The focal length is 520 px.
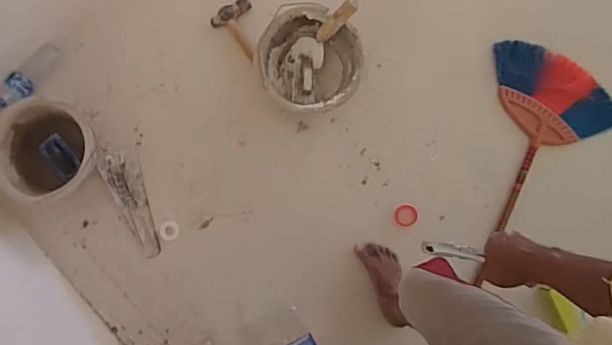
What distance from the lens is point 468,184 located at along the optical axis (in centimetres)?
140.1

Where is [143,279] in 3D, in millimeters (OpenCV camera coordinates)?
(-428, 283, 1358)

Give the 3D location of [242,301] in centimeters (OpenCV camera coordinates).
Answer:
(-16.6, 33.7, 136.4)

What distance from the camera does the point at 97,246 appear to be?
1.378 metres

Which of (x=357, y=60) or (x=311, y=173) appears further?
(x=311, y=173)

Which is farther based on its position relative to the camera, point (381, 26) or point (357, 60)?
point (381, 26)

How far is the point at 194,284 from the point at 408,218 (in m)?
0.585

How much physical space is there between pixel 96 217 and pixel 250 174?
0.431 m

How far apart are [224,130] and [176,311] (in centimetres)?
49.4

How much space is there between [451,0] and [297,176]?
0.615m

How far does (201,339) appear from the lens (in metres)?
1.340

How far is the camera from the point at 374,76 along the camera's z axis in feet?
4.581

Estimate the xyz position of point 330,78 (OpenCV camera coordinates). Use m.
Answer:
(0.063, -0.243, 1.370)

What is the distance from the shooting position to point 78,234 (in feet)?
4.508

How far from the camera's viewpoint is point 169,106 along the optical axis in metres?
1.392

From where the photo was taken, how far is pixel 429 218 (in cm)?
138.4

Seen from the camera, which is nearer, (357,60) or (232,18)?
(357,60)

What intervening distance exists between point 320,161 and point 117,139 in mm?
551

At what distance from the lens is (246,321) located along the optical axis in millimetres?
1356

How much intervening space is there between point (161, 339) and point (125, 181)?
0.422 m

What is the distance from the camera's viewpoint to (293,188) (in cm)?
139.4
